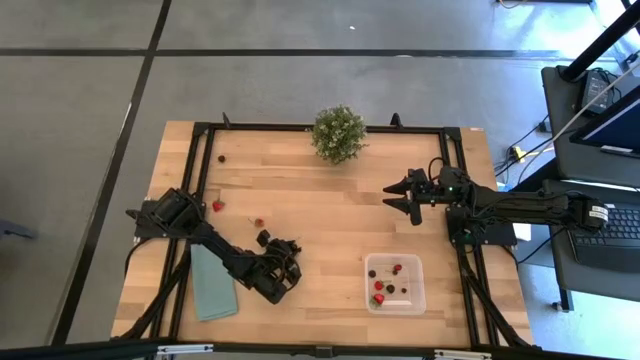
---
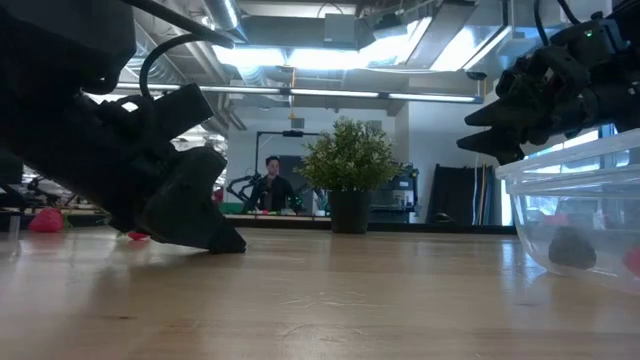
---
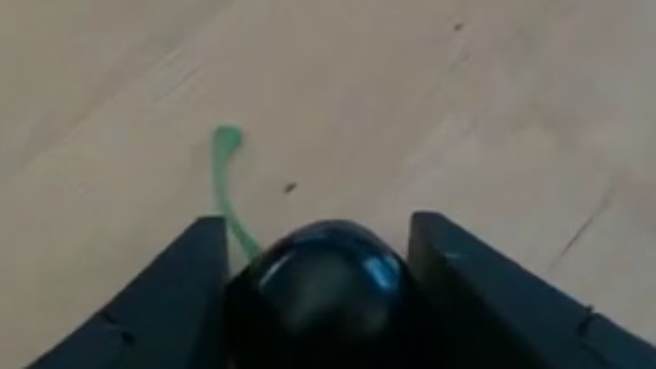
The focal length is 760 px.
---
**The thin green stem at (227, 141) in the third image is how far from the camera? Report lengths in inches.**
4.8 inches

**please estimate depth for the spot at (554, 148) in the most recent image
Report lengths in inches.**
4.9 inches

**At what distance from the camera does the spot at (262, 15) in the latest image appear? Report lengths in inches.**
5.5 inches

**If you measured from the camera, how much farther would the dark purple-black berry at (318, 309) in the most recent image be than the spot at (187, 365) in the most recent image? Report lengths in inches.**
0.9 inches

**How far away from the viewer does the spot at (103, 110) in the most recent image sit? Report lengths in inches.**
4.9 inches

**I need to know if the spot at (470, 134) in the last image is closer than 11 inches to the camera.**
yes

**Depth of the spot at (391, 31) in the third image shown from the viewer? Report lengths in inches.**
5.4 inches

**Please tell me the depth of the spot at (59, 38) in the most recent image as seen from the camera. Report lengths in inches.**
5.2 inches

